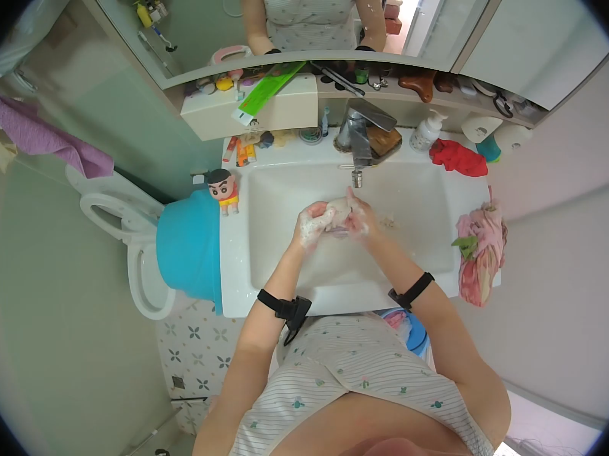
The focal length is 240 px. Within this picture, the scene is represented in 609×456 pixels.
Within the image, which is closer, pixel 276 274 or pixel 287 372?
pixel 287 372

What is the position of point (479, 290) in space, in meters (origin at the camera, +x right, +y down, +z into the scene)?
(0.428, 0.151, 0.442)

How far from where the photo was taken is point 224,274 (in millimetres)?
549

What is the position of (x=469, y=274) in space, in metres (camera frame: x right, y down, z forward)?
(0.419, 0.118, 0.481)

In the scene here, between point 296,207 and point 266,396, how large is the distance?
0.449 meters

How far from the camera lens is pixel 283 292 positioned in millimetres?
420

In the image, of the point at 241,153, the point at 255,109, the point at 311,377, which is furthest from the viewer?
the point at 241,153

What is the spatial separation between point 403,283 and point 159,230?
28.43 inches

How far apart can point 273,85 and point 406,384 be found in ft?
1.461

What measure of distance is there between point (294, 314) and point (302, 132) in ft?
1.464

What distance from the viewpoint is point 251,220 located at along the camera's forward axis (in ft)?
1.897

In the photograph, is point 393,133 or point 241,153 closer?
point 393,133

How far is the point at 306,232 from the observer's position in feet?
1.417

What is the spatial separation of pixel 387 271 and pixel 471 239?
28.3 centimetres

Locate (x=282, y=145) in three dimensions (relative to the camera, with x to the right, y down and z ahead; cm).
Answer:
(-5.9, -22.1, 60.3)

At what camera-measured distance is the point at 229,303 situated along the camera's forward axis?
53.5 centimetres

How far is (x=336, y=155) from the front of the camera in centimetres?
60.3

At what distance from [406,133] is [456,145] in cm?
15.9

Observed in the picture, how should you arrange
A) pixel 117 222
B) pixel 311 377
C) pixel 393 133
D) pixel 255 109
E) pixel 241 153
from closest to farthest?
pixel 311 377, pixel 255 109, pixel 393 133, pixel 241 153, pixel 117 222

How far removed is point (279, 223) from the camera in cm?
58.8

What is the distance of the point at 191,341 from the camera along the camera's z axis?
4.169 feet

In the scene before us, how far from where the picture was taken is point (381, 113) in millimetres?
421

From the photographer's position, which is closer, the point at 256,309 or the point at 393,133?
the point at 256,309
